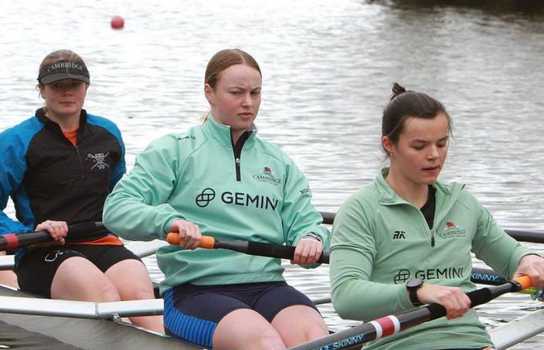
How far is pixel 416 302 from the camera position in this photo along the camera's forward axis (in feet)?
32.1

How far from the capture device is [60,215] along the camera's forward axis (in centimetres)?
1439

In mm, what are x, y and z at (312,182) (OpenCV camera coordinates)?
(372, 65, 24561)

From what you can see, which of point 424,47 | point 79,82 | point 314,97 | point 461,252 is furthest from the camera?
point 424,47

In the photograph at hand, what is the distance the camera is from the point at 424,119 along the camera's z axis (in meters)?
9.90

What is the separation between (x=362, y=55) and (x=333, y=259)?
35282 mm

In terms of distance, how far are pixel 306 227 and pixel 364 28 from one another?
40.7m

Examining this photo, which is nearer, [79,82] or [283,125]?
[79,82]

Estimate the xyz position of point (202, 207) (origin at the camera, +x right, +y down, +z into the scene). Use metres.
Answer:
(-0.32, 0.15, 12.07)

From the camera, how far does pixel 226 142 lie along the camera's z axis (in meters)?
12.1

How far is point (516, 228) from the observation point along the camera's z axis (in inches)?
821

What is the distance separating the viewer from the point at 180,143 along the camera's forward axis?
39.6ft

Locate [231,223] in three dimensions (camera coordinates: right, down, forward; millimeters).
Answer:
(-187, 221, 12106)

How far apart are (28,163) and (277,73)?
89.0ft

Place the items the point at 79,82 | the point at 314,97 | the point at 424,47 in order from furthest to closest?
the point at 424,47, the point at 314,97, the point at 79,82

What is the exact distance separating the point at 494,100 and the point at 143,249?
19.8 m

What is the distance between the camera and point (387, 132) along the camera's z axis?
10179mm

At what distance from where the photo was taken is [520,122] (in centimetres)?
3255

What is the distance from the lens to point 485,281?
13.2 meters

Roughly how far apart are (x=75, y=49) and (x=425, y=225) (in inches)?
1442

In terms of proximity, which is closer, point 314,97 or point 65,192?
point 65,192

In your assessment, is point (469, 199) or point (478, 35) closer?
point (469, 199)

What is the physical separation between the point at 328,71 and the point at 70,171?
27552 millimetres
